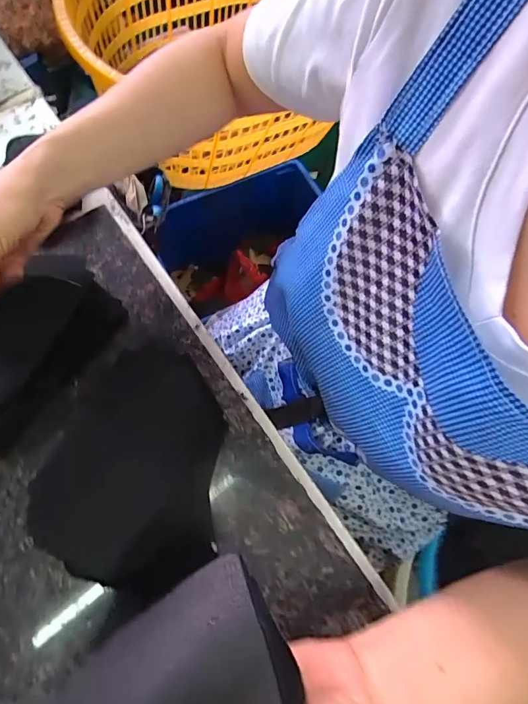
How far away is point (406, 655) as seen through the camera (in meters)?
0.28

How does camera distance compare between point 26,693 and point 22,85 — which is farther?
point 22,85

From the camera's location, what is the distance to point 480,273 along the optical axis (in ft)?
0.70

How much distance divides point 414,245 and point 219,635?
0.733ft

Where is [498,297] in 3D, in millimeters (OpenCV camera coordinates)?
(107, -30, 212)

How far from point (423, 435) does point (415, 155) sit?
155 millimetres

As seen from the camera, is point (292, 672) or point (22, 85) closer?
point (292, 672)

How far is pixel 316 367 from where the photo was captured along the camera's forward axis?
0.38m

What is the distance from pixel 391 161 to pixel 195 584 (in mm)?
253

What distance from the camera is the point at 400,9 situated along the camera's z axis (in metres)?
0.19

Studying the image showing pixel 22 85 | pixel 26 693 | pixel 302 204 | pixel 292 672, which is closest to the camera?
pixel 292 672

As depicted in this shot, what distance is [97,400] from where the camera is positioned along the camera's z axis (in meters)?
0.36

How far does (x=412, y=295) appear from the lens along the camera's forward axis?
246 millimetres

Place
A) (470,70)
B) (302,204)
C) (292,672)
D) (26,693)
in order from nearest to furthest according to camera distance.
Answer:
(470,70) → (292,672) → (26,693) → (302,204)

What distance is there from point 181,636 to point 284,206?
0.89 metres

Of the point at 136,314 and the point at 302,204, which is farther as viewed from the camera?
the point at 302,204

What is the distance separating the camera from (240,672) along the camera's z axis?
21.2 cm

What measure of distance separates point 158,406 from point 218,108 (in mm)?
281

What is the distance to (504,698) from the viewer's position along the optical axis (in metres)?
0.28

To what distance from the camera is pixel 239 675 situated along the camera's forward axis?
0.21 m

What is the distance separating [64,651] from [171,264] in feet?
2.72

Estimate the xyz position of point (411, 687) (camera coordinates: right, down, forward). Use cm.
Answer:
(7.4, 17.5, 26.4)

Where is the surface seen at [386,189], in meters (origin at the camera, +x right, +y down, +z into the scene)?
(0.066, -0.095, 0.233)
